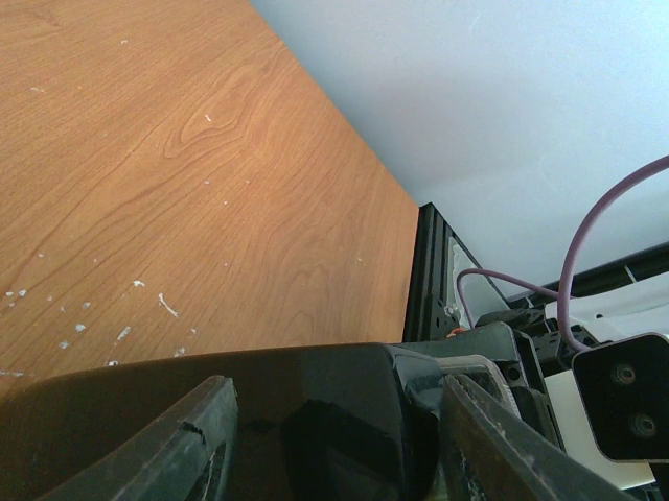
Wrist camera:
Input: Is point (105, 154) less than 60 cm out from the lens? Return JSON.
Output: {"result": true}
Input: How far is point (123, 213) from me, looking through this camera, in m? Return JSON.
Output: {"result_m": 0.28}
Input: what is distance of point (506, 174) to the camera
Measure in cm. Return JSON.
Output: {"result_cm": 65}
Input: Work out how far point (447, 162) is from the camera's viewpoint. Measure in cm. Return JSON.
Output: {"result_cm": 66}
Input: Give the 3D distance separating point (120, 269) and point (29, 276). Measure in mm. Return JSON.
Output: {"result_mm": 50}
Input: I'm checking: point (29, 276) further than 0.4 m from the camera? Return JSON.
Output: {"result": false}
